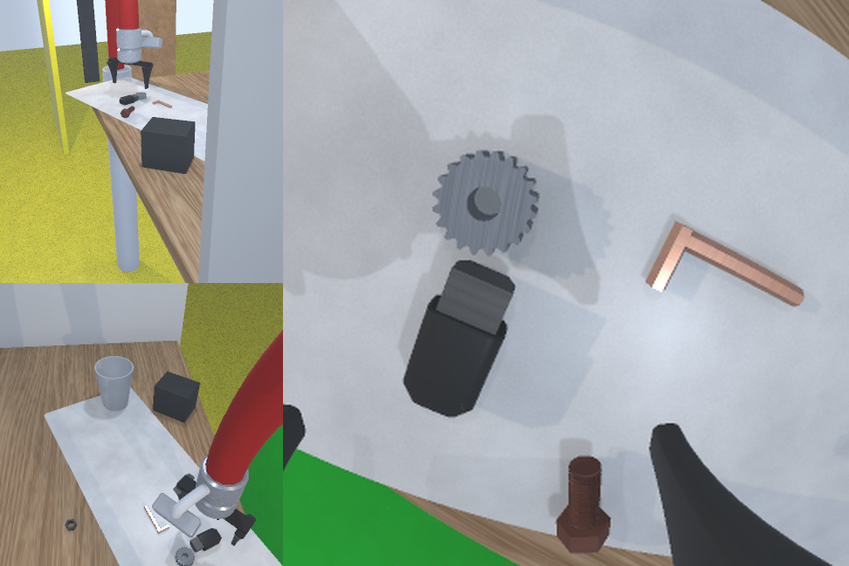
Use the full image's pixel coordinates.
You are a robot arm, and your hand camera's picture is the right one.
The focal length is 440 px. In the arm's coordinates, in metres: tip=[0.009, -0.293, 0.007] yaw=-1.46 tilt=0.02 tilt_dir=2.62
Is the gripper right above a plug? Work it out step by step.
Plug: pixel (458, 339)
Spot straight below the gripper: (484, 369)
Error right in the image ≈ -0.007 m
Error up in the image ≈ 0.010 m
Image right, in the arm's axes = (cos(yaw), sin(yaw)) = (cos(-1.46), sin(-1.46)) = (0.111, -0.994)
Image up, in the arm's axes = (-sin(yaw), cos(yaw)) = (0.994, 0.111)
Move = error right × image right + error up × image up = -0.007 × (0.111, -0.994) + 0.010 × (0.994, 0.111) = (0.009, 0.008) m
New position = tip + move = (0.009, -0.293) + (0.009, 0.008) = (0.018, -0.285) m
Length of the move = √(0.009² + 0.008²) = 0.012 m
Lined up (within 0.02 m)? 0.012 < 0.02, so yes
